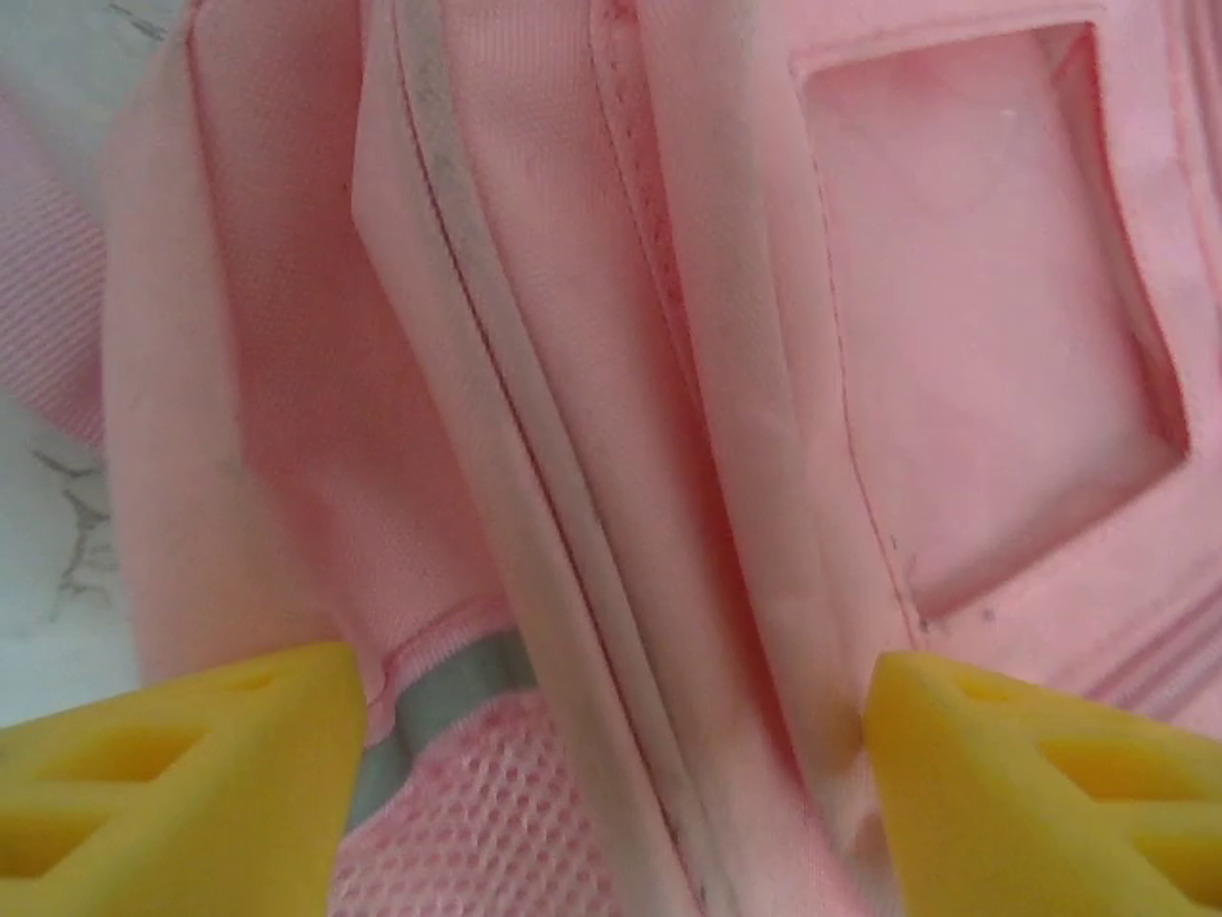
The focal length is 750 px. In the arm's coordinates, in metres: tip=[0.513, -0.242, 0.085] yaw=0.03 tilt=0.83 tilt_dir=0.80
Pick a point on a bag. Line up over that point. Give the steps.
Bag: at (728, 352)
Spot straight below the gripper: (615, 689)
Error right in the image ≈ 0.002 m
Error up in the image ≈ 0.041 m
Image right, in the arm's axes = (cos(yaw), sin(yaw)) = (cos(0.03), sin(0.03)) = (1.000, 0.030)
Image up, in the arm's axes = (-sin(yaw), cos(yaw)) = (-0.030, 1.000)
Move = error right × image right + error up × image up = 0.002 × (1.000, 0.030) + 0.041 × (-0.030, 1.000) = (0.001, 0.041) m
New position = tip + move = (0.513, -0.242) + (0.001, 0.041) = (0.514, -0.201) m
Length of the move = √(0.001² + 0.041²) = 0.041 m
Lined up already (within 0.02 m)? 0.041 ≥ 0.02, so no
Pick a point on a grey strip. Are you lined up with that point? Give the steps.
Grey strip: at (485, 669)
Spot straight below the gripper: (615, 689)
Error right in the image ≈ -0.014 m
Error up in the image ≈ 0.002 m
Image right, in the arm's axes = (cos(yaw), sin(yaw)) = (cos(0.03), sin(0.03)) = (1.000, 0.030)
Image up, in the arm's axes = (-sin(yaw), cos(yaw)) = (-0.030, 1.000)
Move = error right × image right + error up × image up = -0.014 × (1.000, 0.030) + 0.002 × (-0.030, 1.000) = (-0.014, 0.002) m
New position = tip + move = (0.513, -0.242) + (-0.014, 0.002) = (0.499, -0.240) m
Length of the move = √((-0.014)² + 0.002²) = 0.014 m
Lined up (within 0.02 m)? 0.014 < 0.02, so yes
